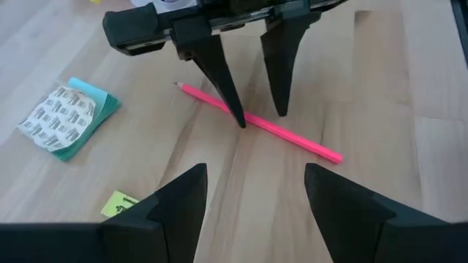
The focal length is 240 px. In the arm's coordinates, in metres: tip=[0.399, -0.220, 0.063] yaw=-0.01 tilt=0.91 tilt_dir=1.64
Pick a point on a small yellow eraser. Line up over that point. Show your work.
Small yellow eraser: at (121, 201)
Going straight down, the gripper lands at: (260, 211)
Gap right in the image ≈ -0.107 m
Gap up in the image ≈ 0.010 m
Image right, in the arm's axes = (cos(yaw), sin(yaw)) = (cos(-0.01), sin(-0.01)) = (1.000, -0.010)
Image up, in the arm's axes = (-sin(yaw), cos(yaw)) = (0.010, 1.000)
Move = gap right × image right + gap up × image up = -0.107 × (1.000, -0.010) + 0.010 × (0.010, 1.000) = (-0.107, 0.011) m
New position = tip + move = (0.399, -0.220) + (-0.107, 0.011) = (0.292, -0.209) m
Length of the move = √((-0.107)² + 0.011²) = 0.108 m
Already lined up (within 0.02 m)? 0.108 ≥ 0.02, so no
